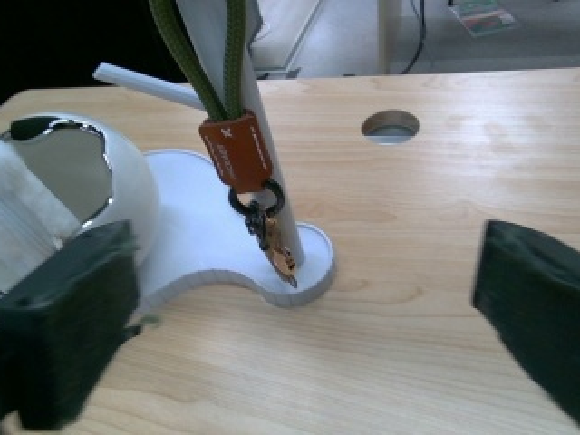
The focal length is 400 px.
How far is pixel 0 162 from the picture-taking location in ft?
0.55

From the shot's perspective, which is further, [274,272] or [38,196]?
[274,272]

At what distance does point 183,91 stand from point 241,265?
0.13 meters

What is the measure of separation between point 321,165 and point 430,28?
64.92 inches

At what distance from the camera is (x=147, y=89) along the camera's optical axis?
0.538 feet

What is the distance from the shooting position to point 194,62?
142 mm

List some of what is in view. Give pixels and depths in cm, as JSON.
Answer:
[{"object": "white stand", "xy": [200, 225], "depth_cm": 30.2}, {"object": "keychain", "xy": [252, 182], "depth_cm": 17.8}]

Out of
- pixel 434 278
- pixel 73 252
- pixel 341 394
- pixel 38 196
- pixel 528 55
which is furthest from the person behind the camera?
pixel 528 55

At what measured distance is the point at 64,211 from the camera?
0.670ft

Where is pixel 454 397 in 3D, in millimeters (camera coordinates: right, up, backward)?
(84, -93, -206)

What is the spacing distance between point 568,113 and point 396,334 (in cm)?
23.9

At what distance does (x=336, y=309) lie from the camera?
9.83 inches

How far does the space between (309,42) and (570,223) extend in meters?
1.80

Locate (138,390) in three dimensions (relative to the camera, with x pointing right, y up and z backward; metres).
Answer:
(-0.093, -0.107, -0.238)

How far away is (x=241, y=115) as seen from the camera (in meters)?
0.16

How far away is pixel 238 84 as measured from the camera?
15.4 cm

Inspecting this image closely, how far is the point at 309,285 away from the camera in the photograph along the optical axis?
24.8 cm

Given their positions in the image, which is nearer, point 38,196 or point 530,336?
point 530,336
